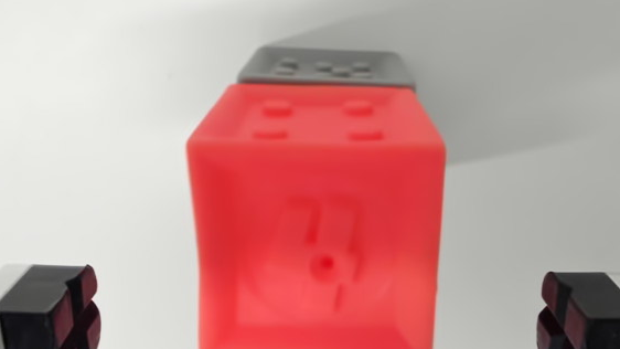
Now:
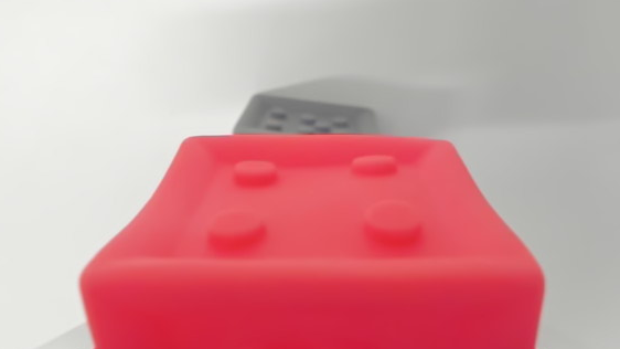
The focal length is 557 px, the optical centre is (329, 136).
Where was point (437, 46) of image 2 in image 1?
out of view
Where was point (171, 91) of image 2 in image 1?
[166, 51]
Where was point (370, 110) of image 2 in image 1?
[394, 54]
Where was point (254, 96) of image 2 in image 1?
[259, 49]
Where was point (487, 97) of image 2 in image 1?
[528, 27]
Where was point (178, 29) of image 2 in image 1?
out of view
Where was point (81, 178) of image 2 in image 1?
[74, 160]
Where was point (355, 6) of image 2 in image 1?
out of view
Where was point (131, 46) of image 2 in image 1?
[116, 3]
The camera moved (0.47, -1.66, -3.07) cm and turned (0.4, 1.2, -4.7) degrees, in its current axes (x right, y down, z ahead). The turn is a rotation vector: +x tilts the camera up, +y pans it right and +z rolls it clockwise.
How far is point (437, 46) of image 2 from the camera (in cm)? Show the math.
Match in image 1: out of view, so can't triangulate
Depth by eye ≈ 23.7 cm
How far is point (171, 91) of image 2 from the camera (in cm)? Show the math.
Match in image 1: (166, 51)
Lens distortion: small
Corrected for the turn = (166, 51) rotated by (-0.4, -1.2, 4.7) degrees = (161, 41)
Shift in y = 41 - 91 = -50 px
Pixels from centre = 41 - 136 = -95 px
Depth = (focal length × move down - pixels from centre × move ahead) / shift = (557 × (-1.66) - (-95) × (-3.07)) / (-50) = (-924.62 - 291.65) / (-50) = -1216.27 / (-50) = 24.3 cm
